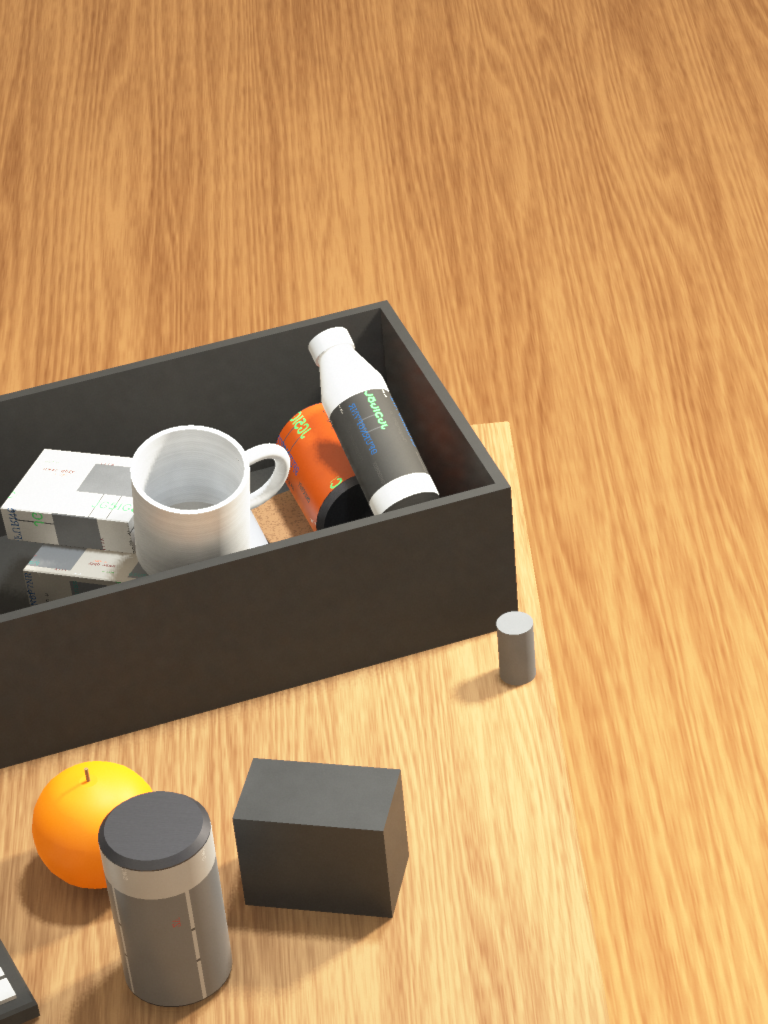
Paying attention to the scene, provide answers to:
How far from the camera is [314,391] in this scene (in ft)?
6.507

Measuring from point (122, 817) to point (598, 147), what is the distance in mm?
2244

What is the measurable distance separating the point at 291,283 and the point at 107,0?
934mm

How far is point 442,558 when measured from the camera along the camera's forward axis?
5.849 ft

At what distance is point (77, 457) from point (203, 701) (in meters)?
0.206

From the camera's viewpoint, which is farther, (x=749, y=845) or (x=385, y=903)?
(x=749, y=845)

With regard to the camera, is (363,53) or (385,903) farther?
(363,53)

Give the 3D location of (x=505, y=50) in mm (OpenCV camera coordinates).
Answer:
(179, -682, 3878)

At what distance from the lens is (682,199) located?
3.494 meters

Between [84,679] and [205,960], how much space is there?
0.257 metres

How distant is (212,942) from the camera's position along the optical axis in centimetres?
155.5

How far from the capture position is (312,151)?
3677 millimetres

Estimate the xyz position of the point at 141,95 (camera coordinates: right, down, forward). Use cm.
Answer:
(-35.6, -61.1, 385.2)

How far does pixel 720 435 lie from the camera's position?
3057mm

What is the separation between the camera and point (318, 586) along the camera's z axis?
1.761 m

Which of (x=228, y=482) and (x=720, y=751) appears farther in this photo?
(x=720, y=751)

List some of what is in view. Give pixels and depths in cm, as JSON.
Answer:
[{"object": "box", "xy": [74, 502], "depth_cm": 181.3}, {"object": "block", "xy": [321, 837], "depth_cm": 159.0}]

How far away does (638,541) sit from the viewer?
2908 millimetres
